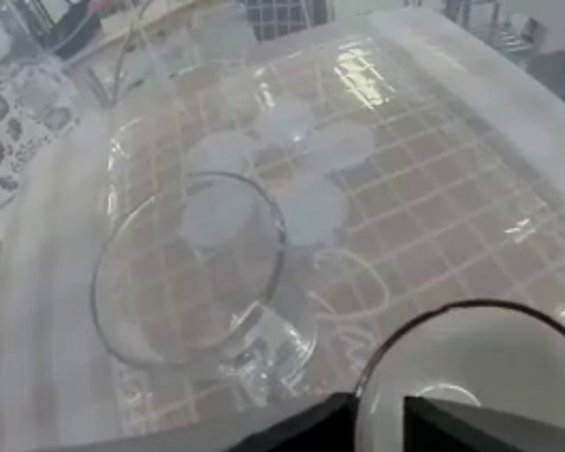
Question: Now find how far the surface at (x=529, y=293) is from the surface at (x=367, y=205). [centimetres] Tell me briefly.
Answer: That's roughly 13.8 cm.

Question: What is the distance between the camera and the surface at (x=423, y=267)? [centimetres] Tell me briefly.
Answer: Close to 20.7 cm.

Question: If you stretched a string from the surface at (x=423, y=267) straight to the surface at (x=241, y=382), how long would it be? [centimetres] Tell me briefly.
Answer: I get 14.5 cm.

